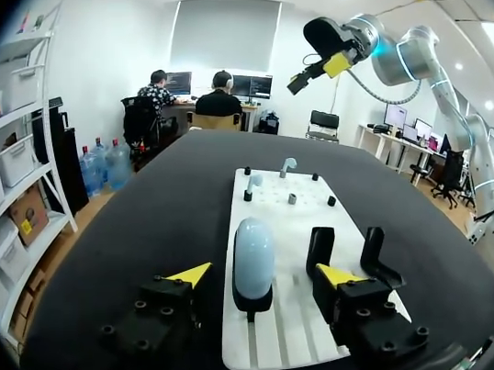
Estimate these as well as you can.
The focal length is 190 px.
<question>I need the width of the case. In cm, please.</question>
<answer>Approx. 2.5cm.</answer>
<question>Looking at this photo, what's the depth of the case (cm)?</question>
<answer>Approx. 10.5cm.</answer>
